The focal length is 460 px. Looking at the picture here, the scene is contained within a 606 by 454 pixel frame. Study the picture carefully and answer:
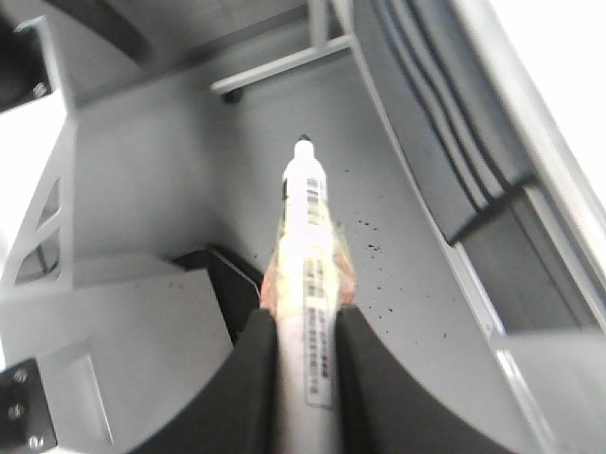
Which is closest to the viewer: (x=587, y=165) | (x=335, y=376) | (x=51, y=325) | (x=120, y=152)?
(x=335, y=376)

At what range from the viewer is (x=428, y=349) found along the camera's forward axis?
1.043 metres

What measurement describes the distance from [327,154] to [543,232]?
809mm

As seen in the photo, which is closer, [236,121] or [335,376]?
[335,376]

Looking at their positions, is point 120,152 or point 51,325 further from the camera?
point 120,152

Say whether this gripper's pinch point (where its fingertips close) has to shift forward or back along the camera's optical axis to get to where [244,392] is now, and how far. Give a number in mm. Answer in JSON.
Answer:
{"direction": "back", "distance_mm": 39}

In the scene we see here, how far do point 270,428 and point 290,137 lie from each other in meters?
1.149

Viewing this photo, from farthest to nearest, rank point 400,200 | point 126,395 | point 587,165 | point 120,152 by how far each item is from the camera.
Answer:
point 120,152 → point 400,200 → point 126,395 → point 587,165

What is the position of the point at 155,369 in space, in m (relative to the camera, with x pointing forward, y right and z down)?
(0.646, -0.209, 0.211)

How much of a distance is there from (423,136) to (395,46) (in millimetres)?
111

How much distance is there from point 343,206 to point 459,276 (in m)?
0.502

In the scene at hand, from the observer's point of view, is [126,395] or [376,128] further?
[376,128]

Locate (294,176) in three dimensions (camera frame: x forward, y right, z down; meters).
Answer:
(0.146, -0.004, -0.013)

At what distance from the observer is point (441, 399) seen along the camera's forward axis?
1016mm

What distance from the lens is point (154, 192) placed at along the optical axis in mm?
1209

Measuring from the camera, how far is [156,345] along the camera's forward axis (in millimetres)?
674

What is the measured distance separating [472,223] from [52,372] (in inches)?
17.08

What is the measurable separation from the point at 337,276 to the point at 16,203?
1.470ft

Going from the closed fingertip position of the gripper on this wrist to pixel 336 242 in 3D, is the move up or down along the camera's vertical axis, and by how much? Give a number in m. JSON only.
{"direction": "up", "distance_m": 0.025}

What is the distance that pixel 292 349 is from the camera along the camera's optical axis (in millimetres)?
95

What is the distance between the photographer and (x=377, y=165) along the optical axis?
116.0cm

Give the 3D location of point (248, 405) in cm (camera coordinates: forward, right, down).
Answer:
(7.4, -0.9, 3.0)

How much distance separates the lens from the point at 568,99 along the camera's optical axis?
274 mm

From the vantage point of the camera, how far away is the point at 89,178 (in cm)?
123.8

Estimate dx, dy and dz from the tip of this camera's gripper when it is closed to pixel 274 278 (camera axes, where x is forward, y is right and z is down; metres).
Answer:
(0.000, -0.009, -0.016)

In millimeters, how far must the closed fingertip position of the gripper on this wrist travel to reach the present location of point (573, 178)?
230

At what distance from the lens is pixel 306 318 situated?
10.0 cm
